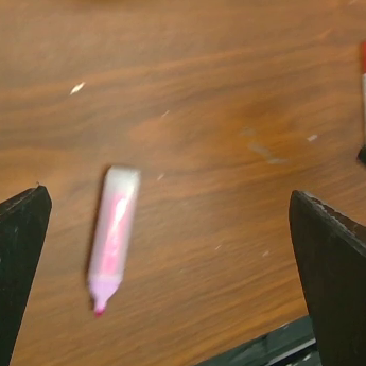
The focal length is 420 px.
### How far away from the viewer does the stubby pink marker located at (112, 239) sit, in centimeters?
28.0 centimeters

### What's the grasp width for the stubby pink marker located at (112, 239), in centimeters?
2.4 centimeters

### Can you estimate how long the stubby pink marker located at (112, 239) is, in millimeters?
103 millimeters

